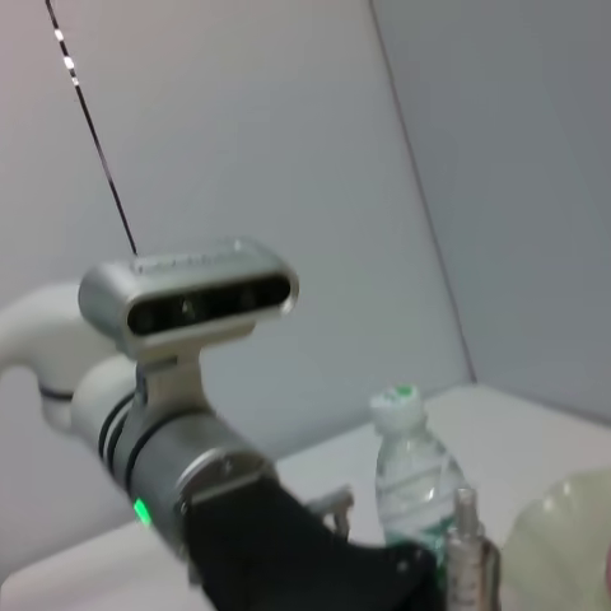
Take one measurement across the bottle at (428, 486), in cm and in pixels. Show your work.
Real size ≈ 5.4 cm
Opposite edges: (375, 489), (465, 484)
Size in the image = √((465 − 375)² + (489 − 484)²) = 90 px
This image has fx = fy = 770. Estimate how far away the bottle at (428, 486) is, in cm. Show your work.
Depth = focal length × real size / size in the image = 770 × 5.4 / 90 = 46.2 cm
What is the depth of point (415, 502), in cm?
45.5
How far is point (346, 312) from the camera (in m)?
0.93
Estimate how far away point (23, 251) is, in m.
0.81
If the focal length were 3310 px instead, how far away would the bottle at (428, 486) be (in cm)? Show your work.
Depth = focal length × real size / size in the image = 3310 × 5.4 / 90 = 198.6 cm
